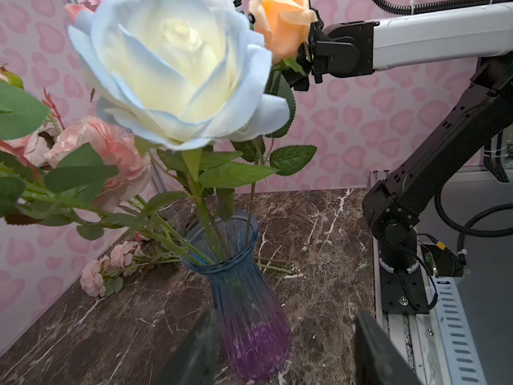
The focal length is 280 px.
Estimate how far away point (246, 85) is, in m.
0.113
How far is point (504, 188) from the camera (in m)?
0.637
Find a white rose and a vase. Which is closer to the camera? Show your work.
White rose: at (174, 54), depth: about 10.7 cm
Vase: at (256, 330), depth: about 38.4 cm
Comparison: 10.7 < 38.4
Answer: white rose
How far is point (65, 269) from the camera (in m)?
0.716
